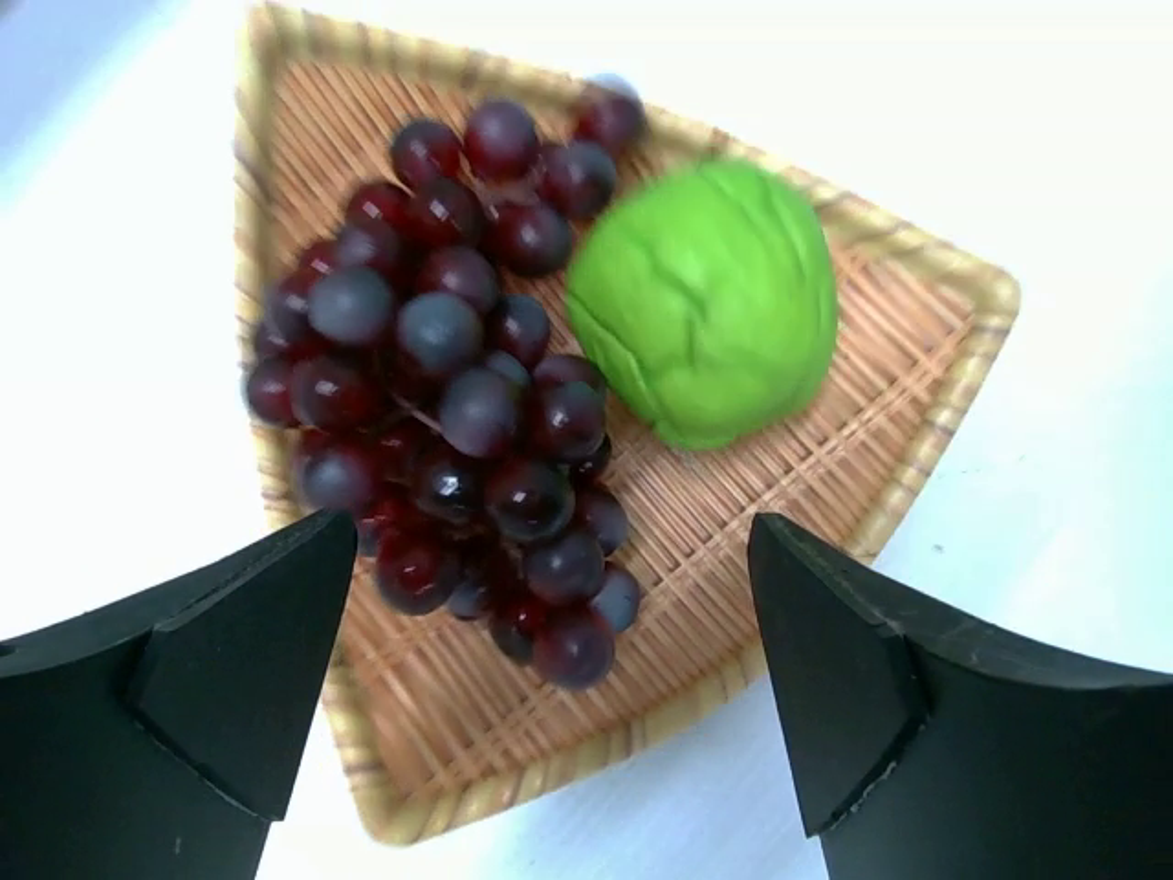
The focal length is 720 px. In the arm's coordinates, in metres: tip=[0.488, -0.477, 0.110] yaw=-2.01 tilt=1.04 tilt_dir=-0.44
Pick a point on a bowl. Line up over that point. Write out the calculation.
Bowl: pixel (917, 385)
Spot straight below the gripper: (549, 530)
Offset right in the picture ≈ 0.105 m
Offset up in the picture ≈ 0.044 m
Picture right, in the arm's axes = (cos(yaw), sin(yaw)) = (cos(-2.01), sin(-2.01)) = (-0.425, -0.905)
Picture up, in the arm's axes = (-sin(yaw), cos(yaw)) = (0.905, -0.425)
Move = offset right × picture right + offset up × picture up = 0.105 × (-0.425, -0.905) + 0.044 × (0.905, -0.425) = (-0.005, -0.114) m
Target = tip + move = (0.488, -0.477) + (-0.005, -0.114) = (0.483, -0.591) m
Length of the move = √((-0.005)² + (-0.114)²) = 0.114 m
Lined up before the move (within 0.02 m)? 0.114 ≥ 0.02, so no
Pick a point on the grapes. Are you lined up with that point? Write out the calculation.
Grapes: pixel (448, 404)
Spot straight below the gripper: (549, 530)
Offset right in the picture ≈ -0.022 m
Offset up in the picture ≈ 0.028 m
Picture right, in the arm's axes = (cos(yaw), sin(yaw)) = (cos(-2.01), sin(-2.01)) = (-0.425, -0.905)
Picture up, in the arm's axes = (-sin(yaw), cos(yaw)) = (0.905, -0.425)
Move = offset right × picture right + offset up × picture up = -0.022 × (-0.425, -0.905) + 0.028 × (0.905, -0.425) = (0.035, 0.008) m
Target = tip + move = (0.488, -0.477) + (0.035, 0.008) = (0.523, -0.469) m
Length of the move = √(0.035² + 0.008²) = 0.036 m
Lined up (within 0.02 m)? 0.036 ≥ 0.02, so no
